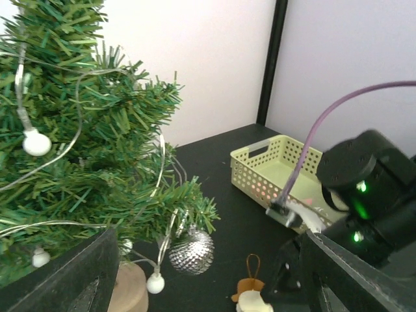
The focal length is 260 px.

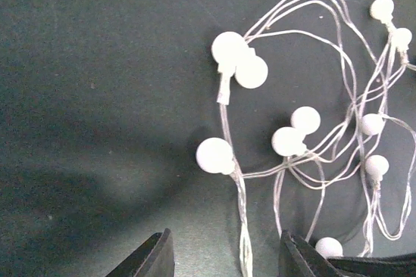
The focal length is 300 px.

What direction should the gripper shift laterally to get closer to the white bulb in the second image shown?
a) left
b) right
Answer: b
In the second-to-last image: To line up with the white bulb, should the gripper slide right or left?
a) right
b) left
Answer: b
